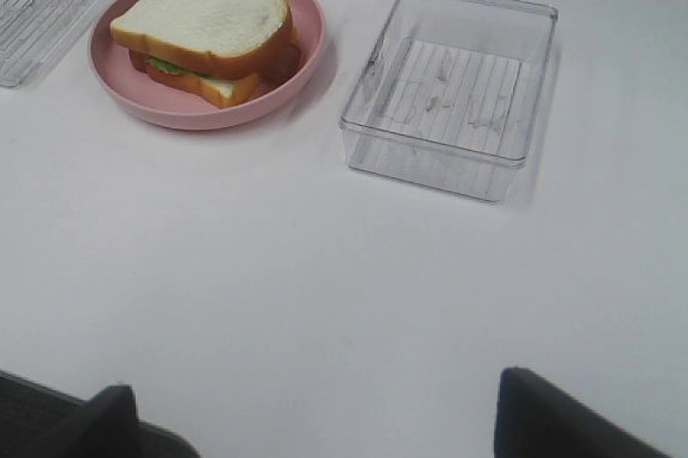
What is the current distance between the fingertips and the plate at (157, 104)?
43.7 centimetres.
